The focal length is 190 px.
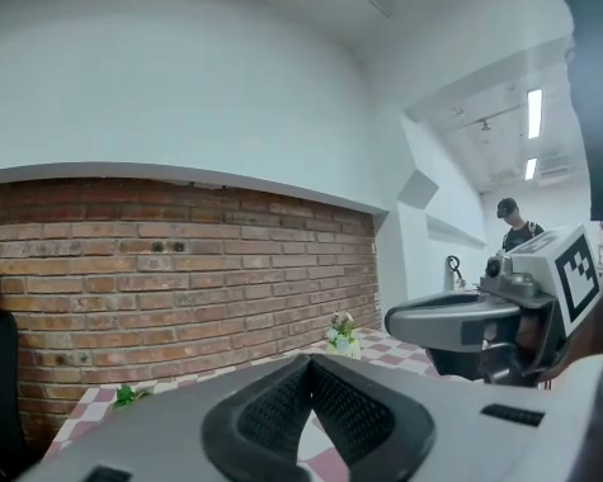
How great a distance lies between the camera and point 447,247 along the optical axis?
2029 mm

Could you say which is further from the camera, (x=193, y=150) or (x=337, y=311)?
(x=337, y=311)

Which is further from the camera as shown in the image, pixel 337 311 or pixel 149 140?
pixel 337 311

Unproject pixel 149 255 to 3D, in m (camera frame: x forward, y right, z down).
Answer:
(0.546, -0.509, 0.040)

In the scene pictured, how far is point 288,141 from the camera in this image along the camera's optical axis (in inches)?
30.51

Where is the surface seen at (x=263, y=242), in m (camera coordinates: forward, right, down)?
(0.782, -0.157, 0.007)

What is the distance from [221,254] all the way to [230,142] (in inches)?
15.95

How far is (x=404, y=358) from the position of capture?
1.807ft

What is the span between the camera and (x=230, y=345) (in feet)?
2.051

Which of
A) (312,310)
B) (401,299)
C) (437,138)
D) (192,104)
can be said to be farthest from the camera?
(437,138)

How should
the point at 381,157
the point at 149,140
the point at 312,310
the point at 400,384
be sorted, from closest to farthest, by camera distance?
the point at 400,384
the point at 149,140
the point at 312,310
the point at 381,157

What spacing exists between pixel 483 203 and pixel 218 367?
5.957 meters

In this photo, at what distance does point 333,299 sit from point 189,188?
809 millimetres

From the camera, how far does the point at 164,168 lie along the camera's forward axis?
51.2 cm

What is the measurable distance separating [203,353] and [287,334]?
13.56 inches

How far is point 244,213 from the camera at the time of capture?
76.1 centimetres

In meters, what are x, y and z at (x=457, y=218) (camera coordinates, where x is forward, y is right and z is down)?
(2.016, 1.968, -0.319)

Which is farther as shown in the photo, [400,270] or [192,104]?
[400,270]

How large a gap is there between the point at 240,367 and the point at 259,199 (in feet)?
2.214

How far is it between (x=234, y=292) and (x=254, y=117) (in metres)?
0.696

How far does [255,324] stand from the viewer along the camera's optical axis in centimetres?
69.6

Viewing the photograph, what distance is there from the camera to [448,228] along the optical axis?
1.907m

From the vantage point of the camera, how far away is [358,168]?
1020 millimetres
